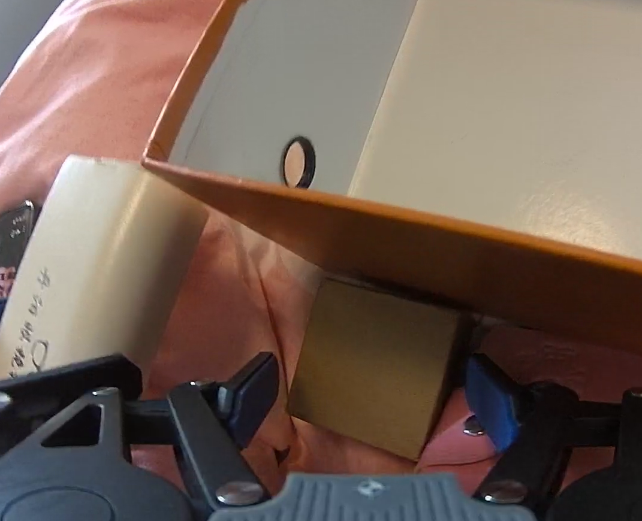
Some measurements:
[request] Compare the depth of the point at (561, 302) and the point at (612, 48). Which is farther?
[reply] point at (612, 48)
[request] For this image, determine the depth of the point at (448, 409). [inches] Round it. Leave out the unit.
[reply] 6
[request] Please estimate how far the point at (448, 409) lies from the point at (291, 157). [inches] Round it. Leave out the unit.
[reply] 4
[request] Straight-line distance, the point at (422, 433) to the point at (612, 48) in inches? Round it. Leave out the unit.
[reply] 8
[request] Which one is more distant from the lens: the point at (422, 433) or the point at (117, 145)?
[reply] point at (117, 145)
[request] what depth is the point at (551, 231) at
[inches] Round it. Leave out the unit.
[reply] 7
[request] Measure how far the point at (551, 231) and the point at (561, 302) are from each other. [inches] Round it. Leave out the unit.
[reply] 4
